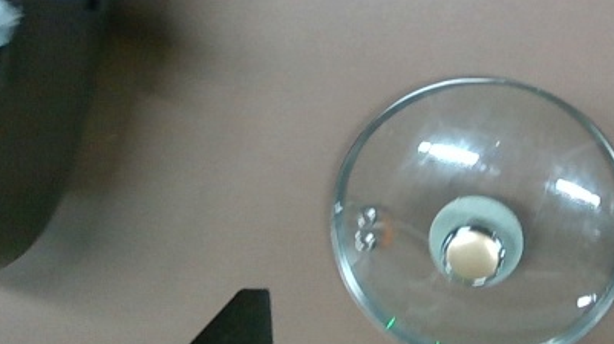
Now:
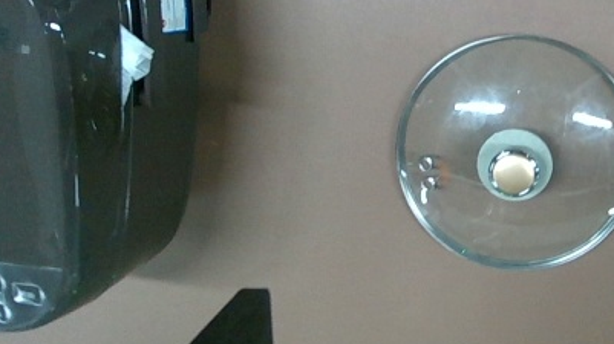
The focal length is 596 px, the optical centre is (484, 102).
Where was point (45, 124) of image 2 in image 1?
out of view
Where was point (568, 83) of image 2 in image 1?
[559, 147]
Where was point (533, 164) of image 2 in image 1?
[499, 246]
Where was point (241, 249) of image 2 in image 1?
[120, 273]
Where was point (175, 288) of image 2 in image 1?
[27, 305]
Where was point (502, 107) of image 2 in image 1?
[475, 164]
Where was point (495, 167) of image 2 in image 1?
[451, 242]
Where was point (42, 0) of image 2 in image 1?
out of view
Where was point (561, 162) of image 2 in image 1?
[532, 243]
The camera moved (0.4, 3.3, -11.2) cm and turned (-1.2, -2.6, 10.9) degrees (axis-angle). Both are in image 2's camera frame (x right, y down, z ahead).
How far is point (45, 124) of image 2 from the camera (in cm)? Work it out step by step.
In image 1: out of view, so can't triangulate
Depth ≈ 41.6 cm
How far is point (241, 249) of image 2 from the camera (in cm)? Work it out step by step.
In image 1: (120, 273)
Lens distortion: small
With the camera's turn undone = (120, 273) rotated by (1.2, 2.6, -10.9) degrees = (194, 317)
Shift in y = 317 - 249 = 68 px
Pixels from centre = 317 - 102 = 215 px
Depth = (focal length × move down - pixels from centre × move ahead) / shift = (596 × 3.3 - 215 × (-11.2)) / 68 = (1966.8 - (-2408)) / 68 = 4374.8 / 68 = 64.3 cm
